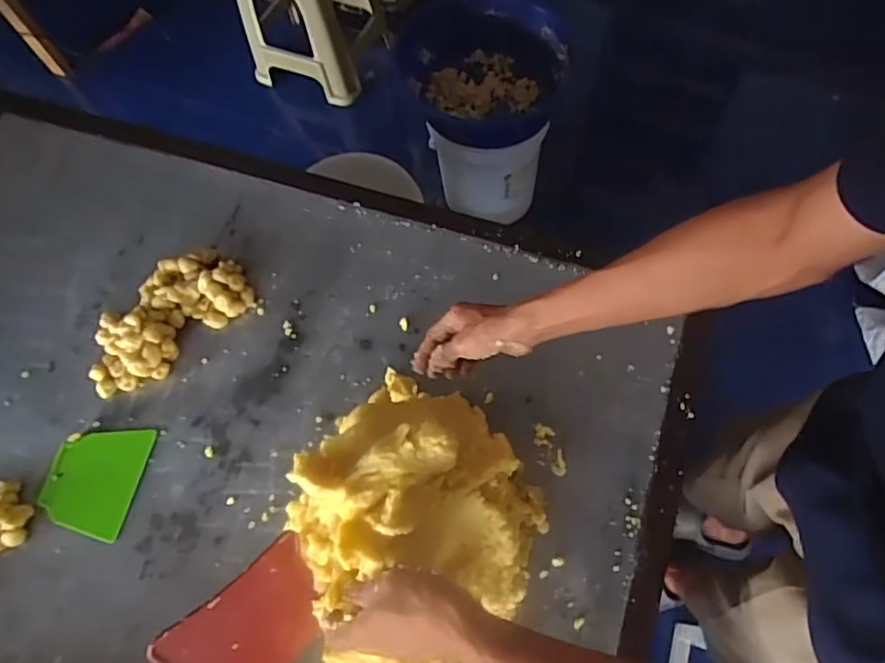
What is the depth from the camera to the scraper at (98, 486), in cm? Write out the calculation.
Edge pixels: (139, 429), (94, 540)
Physical span across the view ~ 14.4 cm
Span in pixels = sqrt((139 - 94)**2 + (540 - 429)**2) = 120 px
Focal length ~ 580 px
Depth = focal length * physical span / span in pixels = 580 * 14.4 / 120 = 69.6 cm
